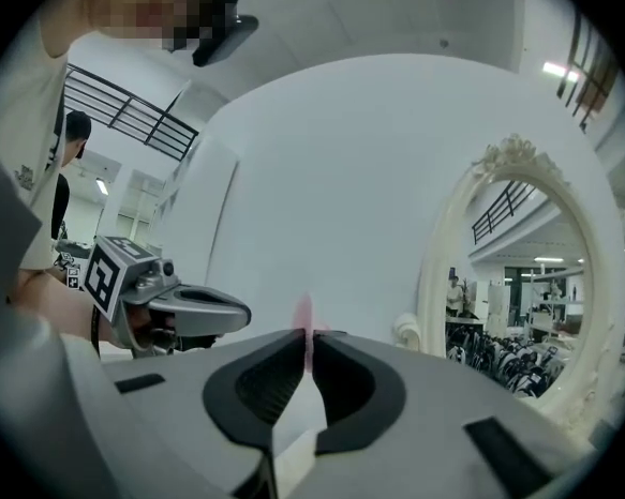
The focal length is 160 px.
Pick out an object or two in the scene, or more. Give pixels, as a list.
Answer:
- ornate white oval mirror (467, 246)
- puff (303, 324)

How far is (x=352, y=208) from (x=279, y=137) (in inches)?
24.39

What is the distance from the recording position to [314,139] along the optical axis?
0.599 meters

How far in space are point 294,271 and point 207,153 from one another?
0.828 meters

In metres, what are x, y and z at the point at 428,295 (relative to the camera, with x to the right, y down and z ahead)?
(0.224, 0.088, 0.271)

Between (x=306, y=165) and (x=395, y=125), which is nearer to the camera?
(x=395, y=125)

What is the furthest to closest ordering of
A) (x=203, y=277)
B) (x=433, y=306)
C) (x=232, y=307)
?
1. (x=203, y=277)
2. (x=433, y=306)
3. (x=232, y=307)

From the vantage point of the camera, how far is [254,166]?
780mm

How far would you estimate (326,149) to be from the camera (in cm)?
55.3

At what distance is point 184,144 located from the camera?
8.057 feet

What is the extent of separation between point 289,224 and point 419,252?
1.318ft

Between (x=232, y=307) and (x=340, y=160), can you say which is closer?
(x=232, y=307)

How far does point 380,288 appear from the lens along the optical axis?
1.205 feet

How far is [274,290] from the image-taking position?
20.60 inches

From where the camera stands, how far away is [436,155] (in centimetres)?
35.2

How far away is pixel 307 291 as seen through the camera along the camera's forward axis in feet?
1.518

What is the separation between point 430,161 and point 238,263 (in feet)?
2.526

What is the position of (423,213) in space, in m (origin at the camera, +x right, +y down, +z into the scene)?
(0.273, -0.088, 0.350)
